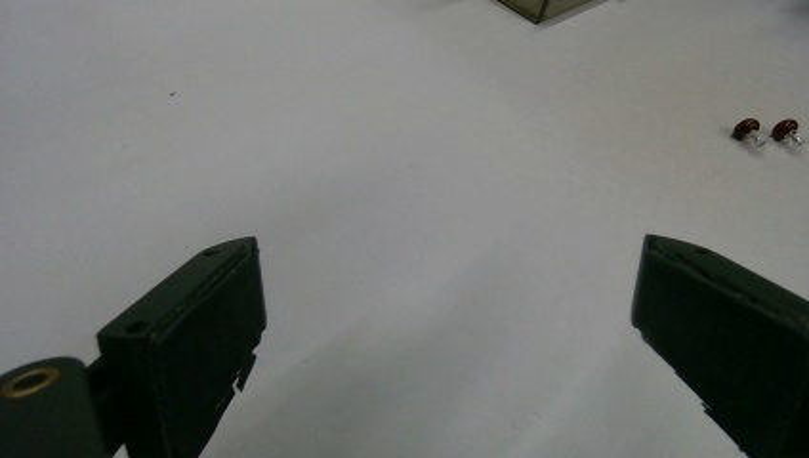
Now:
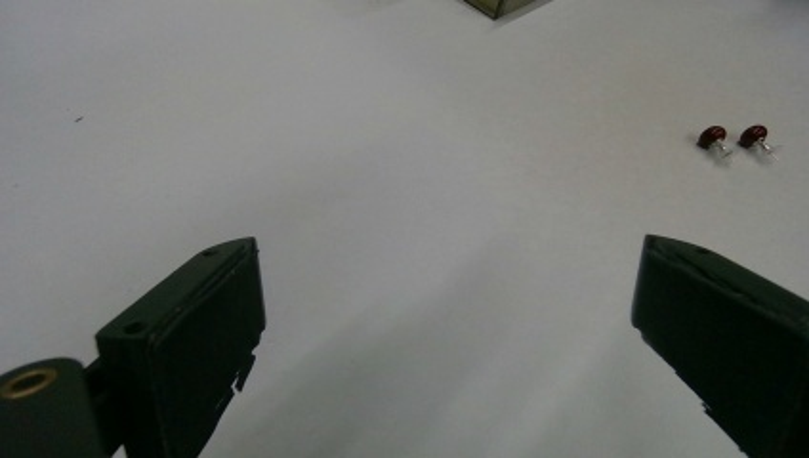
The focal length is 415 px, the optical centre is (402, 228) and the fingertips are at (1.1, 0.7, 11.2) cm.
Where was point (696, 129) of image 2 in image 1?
[730, 122]
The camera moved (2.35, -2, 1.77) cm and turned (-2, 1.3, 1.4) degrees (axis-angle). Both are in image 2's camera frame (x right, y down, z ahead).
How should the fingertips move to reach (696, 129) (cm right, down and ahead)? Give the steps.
In image 1: (730, 122)
Lens distortion: small
With the camera's turn undone = (730, 122) rotated by (2, -1.3, -1.4) degrees = (715, 101)
Shift in y = 101 - 129 = -28 px
Pixels from centre = 101 - 228 = -127 px
Depth = (focal length * move down - pixels from centre * move ahead) / shift = (415 * (-2) - (-127) * 1.77) / (-28) = (-830 - (-224.79)) / (-28) = -605.21 / (-28) = 21.6 cm
Right of the camera: about 15.5 cm
Down from the camera: about -5.2 cm
Offset = (right, down, depth) - fingertips = (15.5, -5.2, 21.6) - (1.1, 0.7, 11.2) = (14.4, -5.9, 10.4) cm
Between the fingers? no
